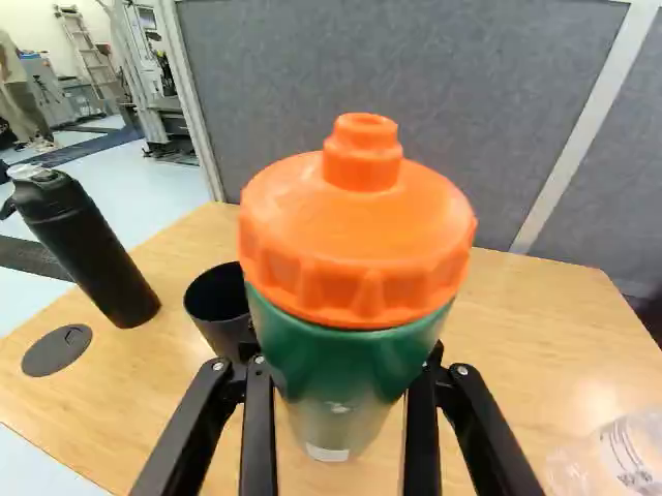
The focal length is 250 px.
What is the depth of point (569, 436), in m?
0.305
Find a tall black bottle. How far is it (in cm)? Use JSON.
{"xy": [69, 206], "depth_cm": 29.2}
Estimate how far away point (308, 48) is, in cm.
49.1
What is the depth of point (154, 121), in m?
2.732
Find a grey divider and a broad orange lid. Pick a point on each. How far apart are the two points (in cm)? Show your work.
Grey divider: pixel (483, 82), depth: about 45.1 cm
Broad orange lid: pixel (366, 219), depth: about 5.7 cm
Gap across the image: about 41.4 cm
Depth gap = 45.1 - 5.7 = 39.4 cm
Distance = sqrt(gap across the image^2 + depth gap^2) = sqrt(41.4^2 + 39.4^2) = 57.2 cm
